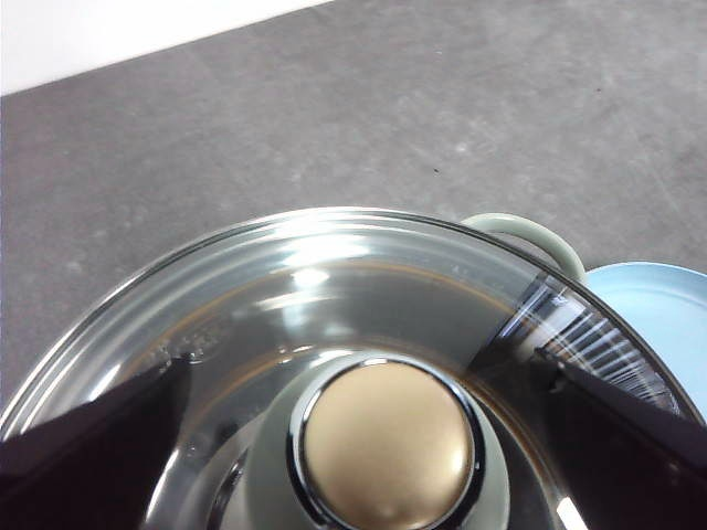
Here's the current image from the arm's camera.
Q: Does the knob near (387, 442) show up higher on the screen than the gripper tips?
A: no
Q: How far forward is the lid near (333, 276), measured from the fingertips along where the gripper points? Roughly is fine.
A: 9 centimetres
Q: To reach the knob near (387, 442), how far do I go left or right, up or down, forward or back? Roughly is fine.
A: right: 1 centimetre, down: 1 centimetre, back: 2 centimetres
